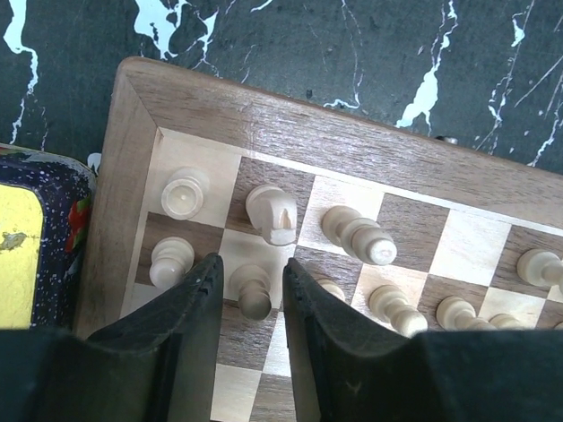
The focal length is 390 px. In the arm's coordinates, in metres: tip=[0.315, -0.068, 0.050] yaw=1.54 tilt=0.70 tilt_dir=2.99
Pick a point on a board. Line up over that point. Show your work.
Board: at (469, 208)
Spot straight below the gripper: (249, 257)
Error right in the image ≈ 0.094 m
Error up in the image ≈ 0.020 m
Image right, in the arm's axes = (cos(yaw), sin(yaw)) = (cos(1.54), sin(1.54)) = (0.031, 1.000)
Image up, in the arm's axes = (-sin(yaw), cos(yaw)) = (-1.000, 0.031)
Move = error right × image right + error up × image up = 0.094 × (0.031, 1.000) + 0.020 × (-1.000, 0.031) = (-0.017, 0.095) m
Target = tip + move = (0.315, -0.068) + (-0.017, 0.095) = (0.298, 0.027) m
Length of the move = √((-0.017)² + 0.095²) = 0.097 m
Lined up before the move (within 0.02 m)? 0.097 ≥ 0.02, so no
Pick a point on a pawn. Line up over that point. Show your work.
Pawn: at (173, 250)
Spot straight below the gripper: (249, 257)
Error right in the image ≈ -0.030 m
Error up in the image ≈ 0.006 m
Image right, in the arm's axes = (cos(yaw), sin(yaw)) = (cos(1.54), sin(1.54)) = (0.031, 1.000)
Image up, in the arm's axes = (-sin(yaw), cos(yaw)) = (-1.000, 0.031)
Move = error right × image right + error up × image up = -0.030 × (0.031, 1.000) + 0.006 × (-1.000, 0.031) = (-0.007, -0.030) m
Target = tip + move = (0.315, -0.068) + (-0.007, -0.030) = (0.308, -0.098) m
Length of the move = √((-0.007)² + (-0.030)²) = 0.031 m
Lined up before the move (within 0.02 m)? 0.031 ≥ 0.02, so no
